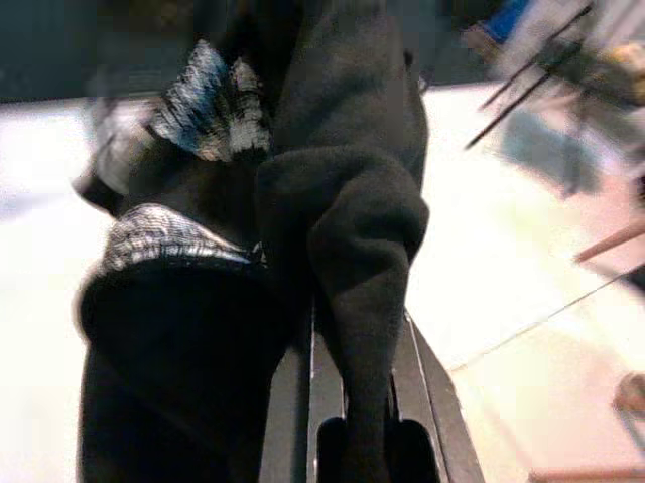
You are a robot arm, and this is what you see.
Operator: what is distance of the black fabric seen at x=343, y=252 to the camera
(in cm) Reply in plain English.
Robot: Its depth is about 7.6 cm.
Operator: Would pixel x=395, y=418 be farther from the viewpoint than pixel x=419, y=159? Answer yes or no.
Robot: no
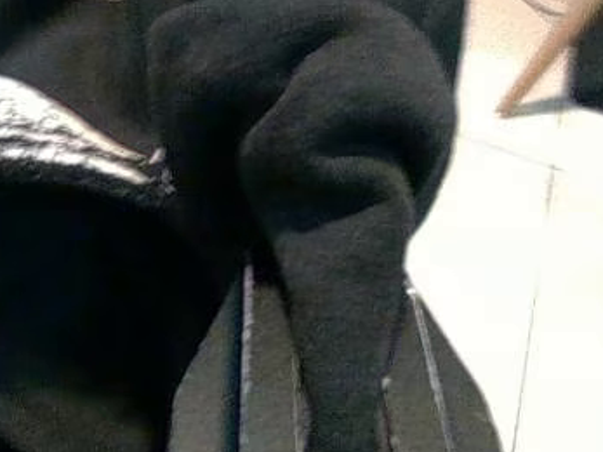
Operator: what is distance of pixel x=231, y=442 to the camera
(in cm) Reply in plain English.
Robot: Its depth is about 6.9 cm.
